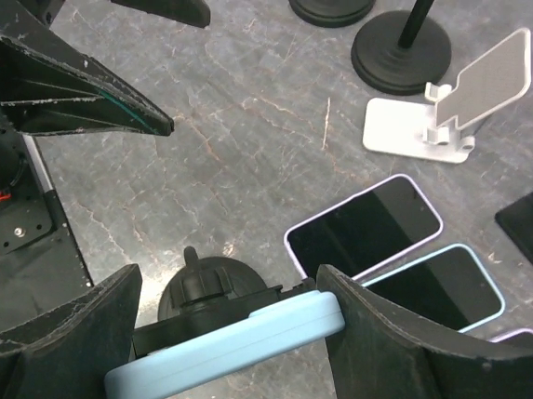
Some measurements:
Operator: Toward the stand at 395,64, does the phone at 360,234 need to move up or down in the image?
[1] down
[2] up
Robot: 2
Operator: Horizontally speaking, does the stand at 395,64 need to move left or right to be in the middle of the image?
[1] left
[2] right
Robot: 1
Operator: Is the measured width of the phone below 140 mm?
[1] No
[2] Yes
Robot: 2
